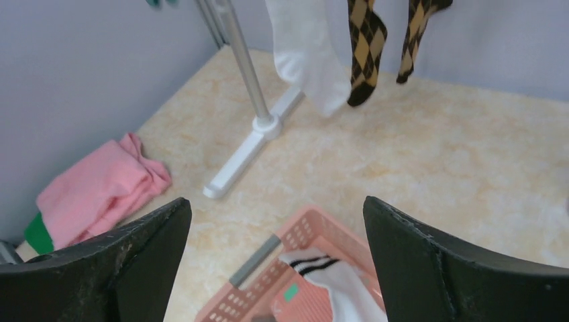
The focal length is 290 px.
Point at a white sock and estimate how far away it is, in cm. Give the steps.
Location: (308, 66)
Edges: (275, 65), (332, 46)
Size in pixels = √((332 − 275)² + (65 − 46)²) = 60 px
True size ≈ 8.8 cm
Distance = focal length × true size / size in pixels = 290 × 8.8 / 60 = 42.5 cm
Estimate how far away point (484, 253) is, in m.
0.079
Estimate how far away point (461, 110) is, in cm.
52.2
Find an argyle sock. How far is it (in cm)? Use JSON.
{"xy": [415, 33], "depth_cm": 46.6}
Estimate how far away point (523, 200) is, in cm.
40.6
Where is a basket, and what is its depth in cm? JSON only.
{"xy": [239, 303], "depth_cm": 37.4}
